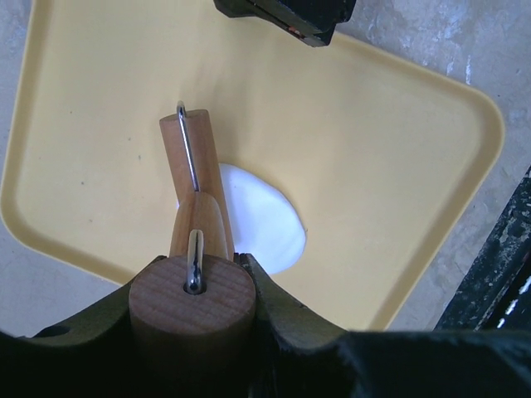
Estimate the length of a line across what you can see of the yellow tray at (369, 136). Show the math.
Real size ≈ 32.5 cm
Edges: (14, 112), (468, 201)
Size in pixels = sqrt((468 - 14)^2 + (201 - 112)^2) = 463 px
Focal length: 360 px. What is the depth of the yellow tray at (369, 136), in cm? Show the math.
Depth = focal length * real size / size in pixels = 360 * 32.5 / 463 = 25.3 cm
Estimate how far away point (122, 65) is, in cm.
24.0
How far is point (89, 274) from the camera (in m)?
0.294
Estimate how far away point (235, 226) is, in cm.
25.6
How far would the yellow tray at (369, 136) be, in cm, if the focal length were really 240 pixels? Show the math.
Depth = focal length * real size / size in pixels = 240 * 32.5 / 463 = 16.8 cm
